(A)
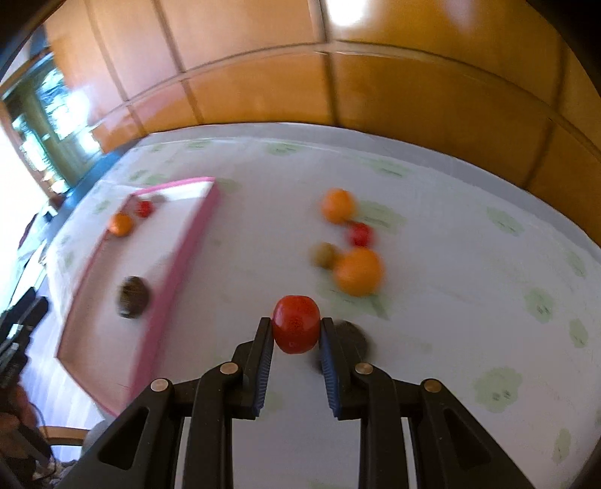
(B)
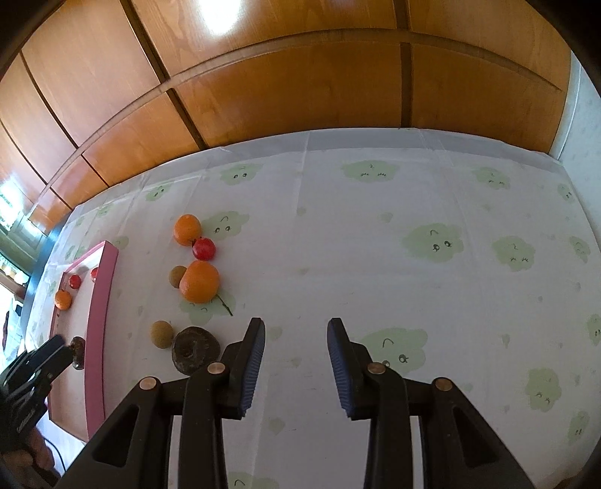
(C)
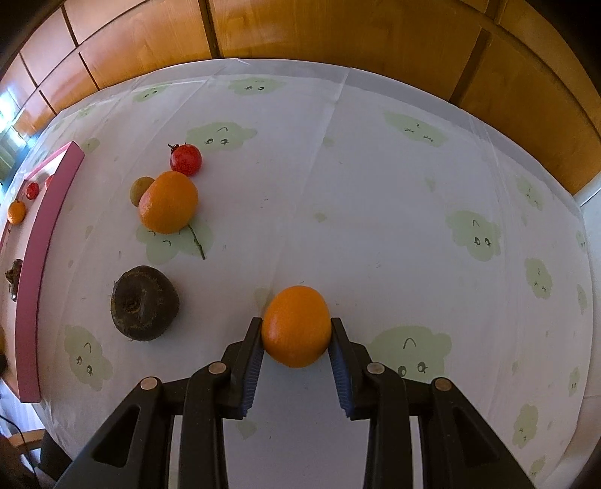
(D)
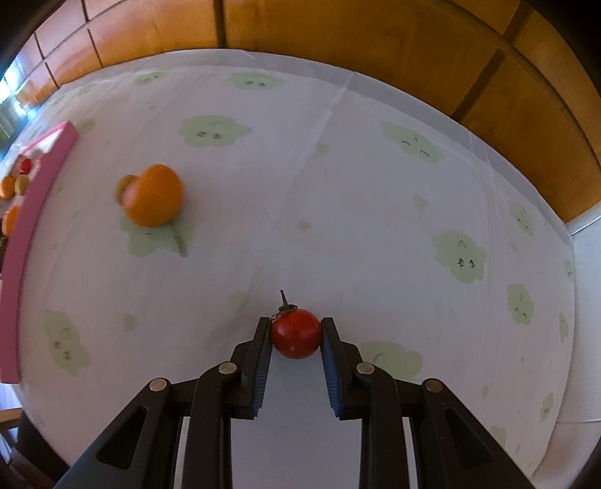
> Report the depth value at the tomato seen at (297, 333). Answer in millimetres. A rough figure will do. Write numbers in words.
One hundred one millimetres.
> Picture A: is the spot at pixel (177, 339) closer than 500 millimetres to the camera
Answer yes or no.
Yes.
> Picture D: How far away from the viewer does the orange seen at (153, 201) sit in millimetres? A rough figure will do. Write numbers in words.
One hundred twelve millimetres.
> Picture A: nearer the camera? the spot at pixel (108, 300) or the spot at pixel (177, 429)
The spot at pixel (177, 429).
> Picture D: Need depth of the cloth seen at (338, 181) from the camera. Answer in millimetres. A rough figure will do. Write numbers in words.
One hundred fifty-eight millimetres.
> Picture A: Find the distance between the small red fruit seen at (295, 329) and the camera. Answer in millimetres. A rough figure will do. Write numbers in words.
One hundred twelve millimetres.
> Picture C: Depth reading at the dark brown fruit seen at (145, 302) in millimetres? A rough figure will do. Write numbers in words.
One hundred five millimetres.
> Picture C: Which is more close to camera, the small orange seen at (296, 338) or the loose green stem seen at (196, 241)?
The small orange.
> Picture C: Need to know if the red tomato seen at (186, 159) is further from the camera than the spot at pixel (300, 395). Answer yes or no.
Yes.
